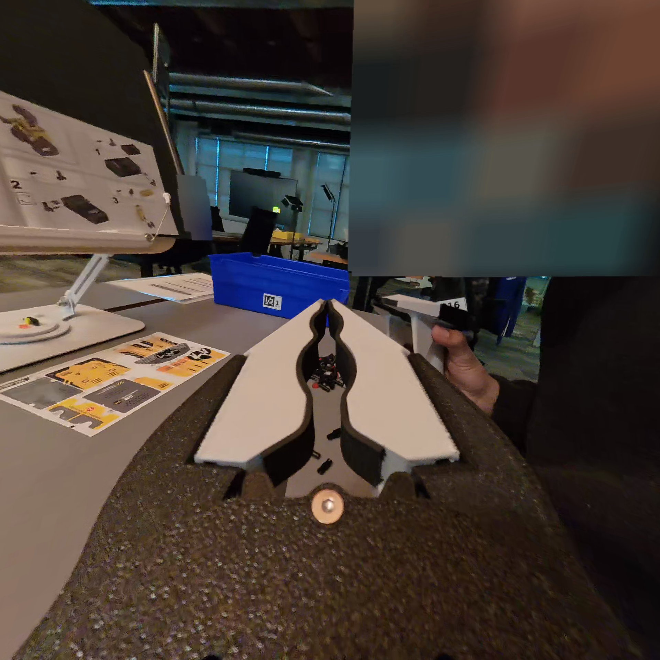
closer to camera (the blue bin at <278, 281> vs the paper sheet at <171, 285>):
blue bin
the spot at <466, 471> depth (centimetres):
6
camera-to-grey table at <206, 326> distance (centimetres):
49
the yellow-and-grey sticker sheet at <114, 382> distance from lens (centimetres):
29
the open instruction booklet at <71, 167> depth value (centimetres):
31
